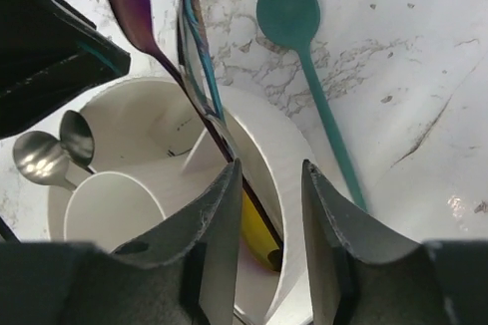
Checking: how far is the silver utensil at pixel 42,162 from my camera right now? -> Estimated at 20.2 cm.
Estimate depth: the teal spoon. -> The camera is 25.5 cm from the teal spoon.
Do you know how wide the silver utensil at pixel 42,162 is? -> 2.7 cm wide.
